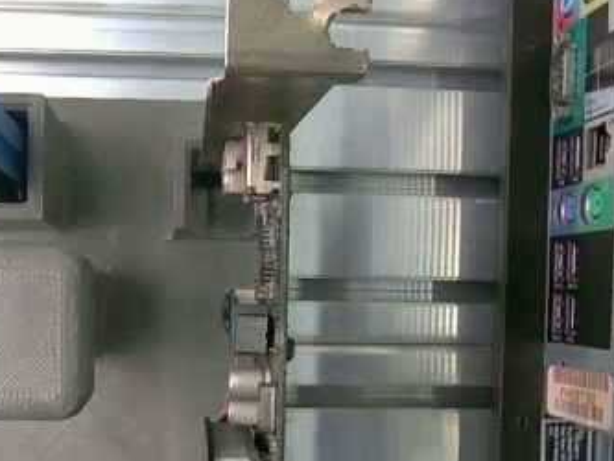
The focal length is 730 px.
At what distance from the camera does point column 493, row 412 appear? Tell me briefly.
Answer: Depth: 10.8 inches.
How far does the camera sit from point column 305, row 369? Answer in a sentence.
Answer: It's about 10.6 inches away.
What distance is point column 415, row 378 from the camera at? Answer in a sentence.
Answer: It's 10.8 inches away.
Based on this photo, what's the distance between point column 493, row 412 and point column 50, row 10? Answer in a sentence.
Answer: It's about 8.6 inches.
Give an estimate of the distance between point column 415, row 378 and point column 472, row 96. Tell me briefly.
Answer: About 4.2 inches.
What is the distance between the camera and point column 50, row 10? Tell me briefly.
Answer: 10.4 inches or so.
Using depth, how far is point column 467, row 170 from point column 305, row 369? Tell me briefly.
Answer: Roughly 3.8 inches in a straight line.
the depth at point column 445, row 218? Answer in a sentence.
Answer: Its depth is about 11.1 inches.
